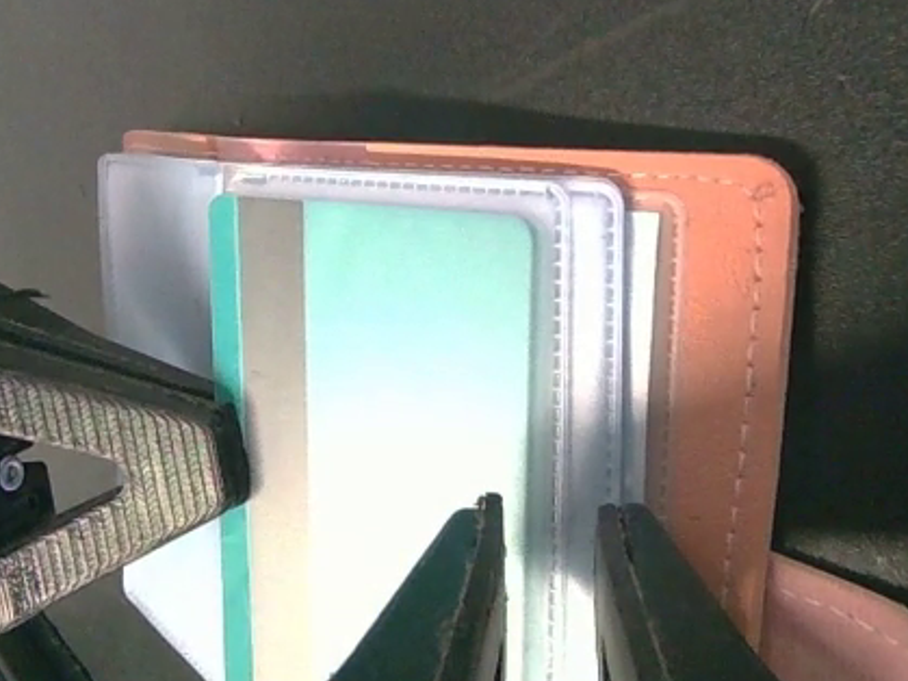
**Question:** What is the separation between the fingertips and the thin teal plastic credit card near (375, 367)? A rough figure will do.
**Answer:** 4 cm

